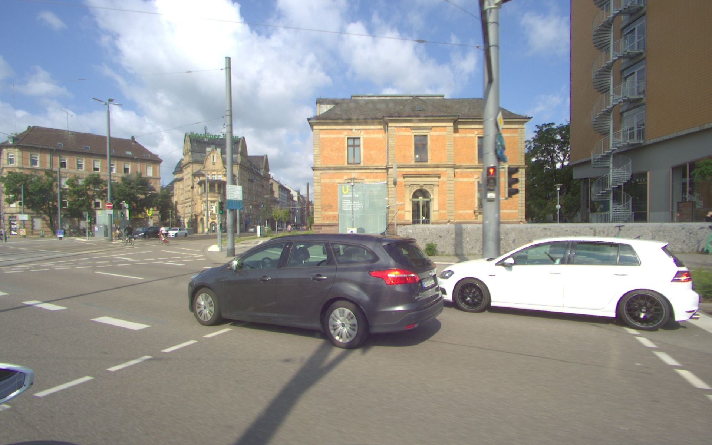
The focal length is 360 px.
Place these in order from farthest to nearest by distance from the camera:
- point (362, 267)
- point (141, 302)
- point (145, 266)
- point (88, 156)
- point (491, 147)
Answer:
point (88, 156)
point (145, 266)
point (491, 147)
point (141, 302)
point (362, 267)

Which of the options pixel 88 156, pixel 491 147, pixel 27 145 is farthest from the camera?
pixel 88 156

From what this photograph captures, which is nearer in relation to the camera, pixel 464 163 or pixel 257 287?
pixel 257 287

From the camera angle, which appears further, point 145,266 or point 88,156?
point 88,156

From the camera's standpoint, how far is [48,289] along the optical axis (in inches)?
382

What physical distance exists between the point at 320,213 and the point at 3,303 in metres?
27.1

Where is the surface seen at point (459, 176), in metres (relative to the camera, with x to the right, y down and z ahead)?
(9.80, -4.80, 34.59)

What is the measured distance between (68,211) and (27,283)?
227ft

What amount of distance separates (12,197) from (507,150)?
266 feet

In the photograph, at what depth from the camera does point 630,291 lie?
5730 millimetres

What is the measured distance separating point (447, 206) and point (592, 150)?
16.3 m

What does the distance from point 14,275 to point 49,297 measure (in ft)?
18.5

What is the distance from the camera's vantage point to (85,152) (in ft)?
233

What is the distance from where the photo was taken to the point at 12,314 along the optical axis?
687cm

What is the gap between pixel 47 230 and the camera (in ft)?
220

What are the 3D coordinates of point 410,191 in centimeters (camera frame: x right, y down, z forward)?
(500, -341, 3375)

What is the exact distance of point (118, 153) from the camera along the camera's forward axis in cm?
7584

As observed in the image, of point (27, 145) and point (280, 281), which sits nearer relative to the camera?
point (280, 281)

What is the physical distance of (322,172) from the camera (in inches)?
1355

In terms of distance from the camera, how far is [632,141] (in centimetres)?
3139

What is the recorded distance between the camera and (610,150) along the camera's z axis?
3041cm

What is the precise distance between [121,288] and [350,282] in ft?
27.0

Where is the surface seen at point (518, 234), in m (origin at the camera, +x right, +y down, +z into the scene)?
(7.54, 0.24, 16.94)
